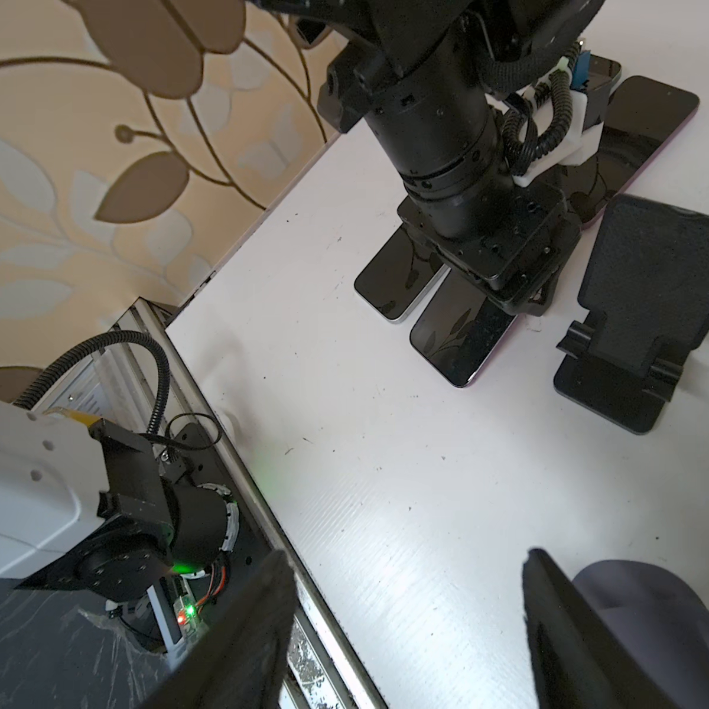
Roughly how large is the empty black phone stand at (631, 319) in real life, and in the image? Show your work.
Physical span ≈ 13.7 cm
Edges: (585, 406), (691, 210)
Apparent span = √((691 − 585)² + (406 − 210)²) = 223 px
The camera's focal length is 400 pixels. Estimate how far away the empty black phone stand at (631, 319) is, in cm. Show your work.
Depth = focal length × physical span ÷ apparent span = 400 × 13.7 ÷ 223 = 24.6 cm
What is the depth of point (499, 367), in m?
0.323
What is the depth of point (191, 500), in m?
0.308
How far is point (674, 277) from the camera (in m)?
0.211
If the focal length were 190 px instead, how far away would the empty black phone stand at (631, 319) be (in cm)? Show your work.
Depth = focal length × physical span ÷ apparent span = 190 × 13.7 ÷ 223 = 11.7 cm
